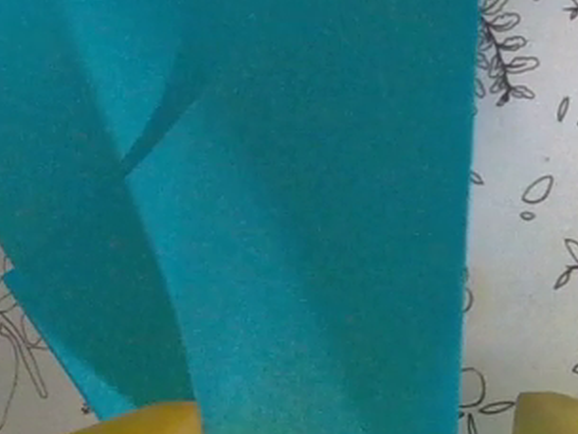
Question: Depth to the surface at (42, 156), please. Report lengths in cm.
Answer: 13.6

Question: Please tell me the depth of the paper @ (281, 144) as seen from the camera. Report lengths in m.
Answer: 0.119

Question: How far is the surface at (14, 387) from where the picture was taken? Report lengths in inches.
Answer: 5.2

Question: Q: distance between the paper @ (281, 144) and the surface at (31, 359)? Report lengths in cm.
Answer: 5.8

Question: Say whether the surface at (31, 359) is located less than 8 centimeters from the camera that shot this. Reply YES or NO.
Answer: NO.

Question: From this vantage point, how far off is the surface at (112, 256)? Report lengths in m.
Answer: 0.129

